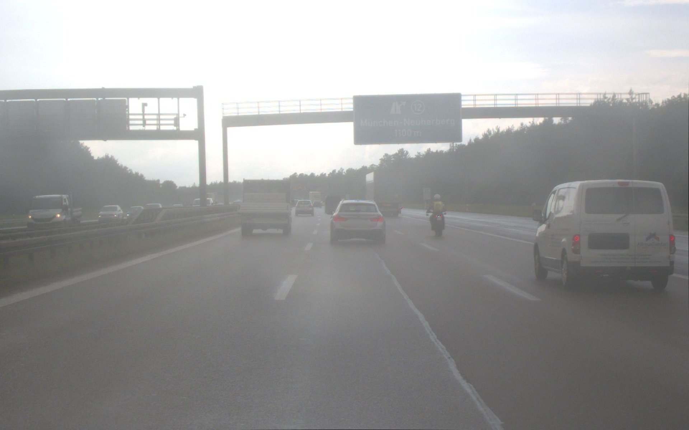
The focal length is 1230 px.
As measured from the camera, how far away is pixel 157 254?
3201cm

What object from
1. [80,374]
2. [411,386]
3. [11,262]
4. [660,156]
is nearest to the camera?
[411,386]

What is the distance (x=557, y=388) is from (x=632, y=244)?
30.8 feet

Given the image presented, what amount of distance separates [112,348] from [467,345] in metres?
3.55

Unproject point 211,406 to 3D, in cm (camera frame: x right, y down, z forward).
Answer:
(-95, 141, 887)

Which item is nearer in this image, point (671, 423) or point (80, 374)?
point (671, 423)

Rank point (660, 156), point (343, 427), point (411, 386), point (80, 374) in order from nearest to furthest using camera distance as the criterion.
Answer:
point (343, 427) < point (411, 386) < point (80, 374) < point (660, 156)

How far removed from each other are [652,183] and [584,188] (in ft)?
6.00

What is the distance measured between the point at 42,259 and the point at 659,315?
1220 centimetres

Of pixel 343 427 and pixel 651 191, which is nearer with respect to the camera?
pixel 343 427

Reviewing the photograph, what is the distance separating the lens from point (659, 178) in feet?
61.5

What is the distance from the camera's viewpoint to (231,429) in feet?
26.4

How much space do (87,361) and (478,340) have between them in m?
4.13

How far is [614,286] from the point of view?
18.5 meters

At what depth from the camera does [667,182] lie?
1866 centimetres

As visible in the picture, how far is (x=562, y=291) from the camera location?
18.7m

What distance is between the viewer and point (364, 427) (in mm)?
7812

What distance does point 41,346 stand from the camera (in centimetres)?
1234

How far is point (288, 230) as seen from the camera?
49.0m

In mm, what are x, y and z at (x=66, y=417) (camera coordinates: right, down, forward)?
(-1879, 1407, 8398)

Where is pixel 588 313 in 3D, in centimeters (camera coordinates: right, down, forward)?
(372, 154, 1854)

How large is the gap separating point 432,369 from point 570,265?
334 inches

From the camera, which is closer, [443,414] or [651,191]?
[443,414]
